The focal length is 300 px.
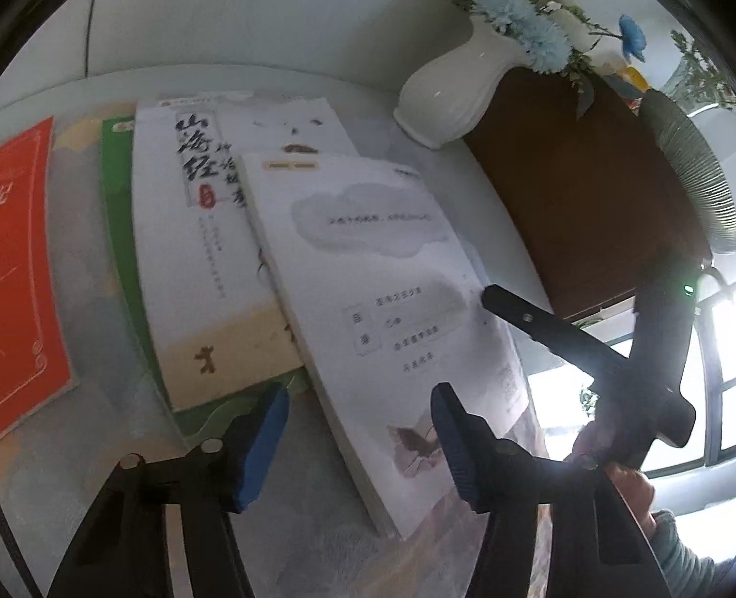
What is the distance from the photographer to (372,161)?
0.215m

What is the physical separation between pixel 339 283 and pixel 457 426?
9.4 centimetres

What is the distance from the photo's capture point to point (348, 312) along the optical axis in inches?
5.89

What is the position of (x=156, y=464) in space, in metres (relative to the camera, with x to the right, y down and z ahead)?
(-0.063, 0.049, 0.062)

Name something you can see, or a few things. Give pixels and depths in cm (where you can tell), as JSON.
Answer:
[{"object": "red book", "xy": [8, 279]}, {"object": "white vase", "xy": [453, 90], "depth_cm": 25.2}, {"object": "green book", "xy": [119, 231], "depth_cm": 11.4}, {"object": "white book", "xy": [386, 303], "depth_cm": 16.4}, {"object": "patterned cloth", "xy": [79, 505]}, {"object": "cream-and-white book", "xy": [192, 260], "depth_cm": 13.1}]

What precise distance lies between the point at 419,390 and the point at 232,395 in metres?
0.096

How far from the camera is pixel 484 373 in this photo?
0.629ft

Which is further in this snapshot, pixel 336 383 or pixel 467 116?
pixel 467 116

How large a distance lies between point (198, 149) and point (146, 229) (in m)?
0.069

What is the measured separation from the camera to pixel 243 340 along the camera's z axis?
0.401ft

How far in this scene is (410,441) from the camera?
14.0 centimetres

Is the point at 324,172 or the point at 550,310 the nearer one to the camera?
the point at 324,172

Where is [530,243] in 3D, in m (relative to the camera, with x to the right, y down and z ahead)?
(0.217, -0.076, 0.352)

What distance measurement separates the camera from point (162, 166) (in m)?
0.137

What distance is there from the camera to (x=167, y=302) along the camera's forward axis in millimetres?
117

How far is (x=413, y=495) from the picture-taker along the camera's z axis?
13.0 cm

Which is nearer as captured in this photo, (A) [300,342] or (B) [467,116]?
(A) [300,342]
